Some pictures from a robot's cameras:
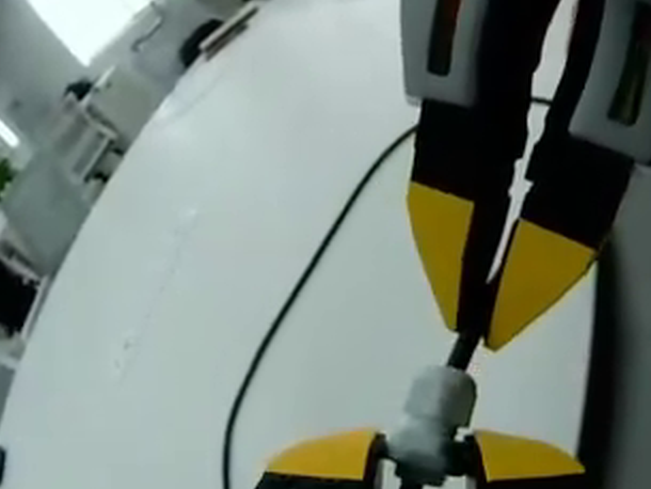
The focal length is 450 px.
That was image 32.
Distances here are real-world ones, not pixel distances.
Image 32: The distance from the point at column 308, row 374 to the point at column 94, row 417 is 413 millimeters.
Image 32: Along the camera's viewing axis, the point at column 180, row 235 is 697 millimeters out.
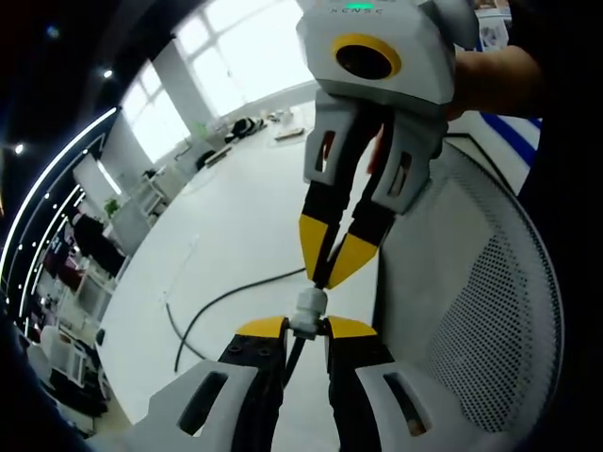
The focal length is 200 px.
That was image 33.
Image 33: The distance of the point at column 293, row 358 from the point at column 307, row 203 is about 101 millimeters.
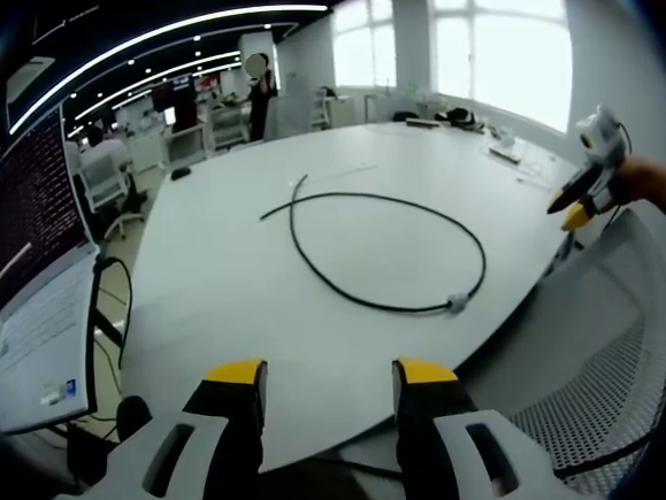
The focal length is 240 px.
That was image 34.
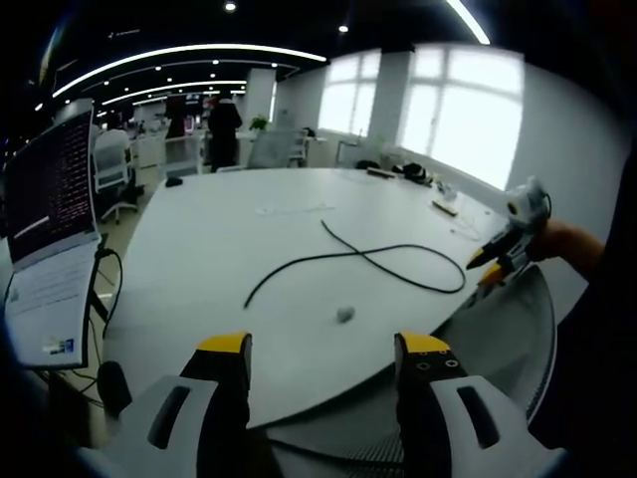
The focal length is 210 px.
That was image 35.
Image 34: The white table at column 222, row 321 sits 320 millimeters from the camera.
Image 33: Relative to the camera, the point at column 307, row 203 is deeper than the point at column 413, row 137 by 39 millimeters.
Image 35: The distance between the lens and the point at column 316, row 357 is 300 millimeters.
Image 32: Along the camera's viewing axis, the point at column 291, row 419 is 383 millimeters out.
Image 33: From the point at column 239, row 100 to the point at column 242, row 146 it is 1524 millimeters.
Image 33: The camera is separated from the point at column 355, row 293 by 319 millimeters.
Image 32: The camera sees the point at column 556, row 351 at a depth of 278 millimeters.
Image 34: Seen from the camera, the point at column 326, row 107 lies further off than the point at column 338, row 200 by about 2483 millimeters.
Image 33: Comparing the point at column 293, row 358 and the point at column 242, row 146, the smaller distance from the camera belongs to the point at column 293, row 358.
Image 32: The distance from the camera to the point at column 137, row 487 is 454 millimeters.
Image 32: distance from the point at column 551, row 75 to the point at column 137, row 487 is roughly 676 millimeters
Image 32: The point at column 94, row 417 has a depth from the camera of 585 millimeters.
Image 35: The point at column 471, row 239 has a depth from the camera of 783 millimeters.
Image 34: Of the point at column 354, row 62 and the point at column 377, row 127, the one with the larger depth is the point at column 354, row 62.
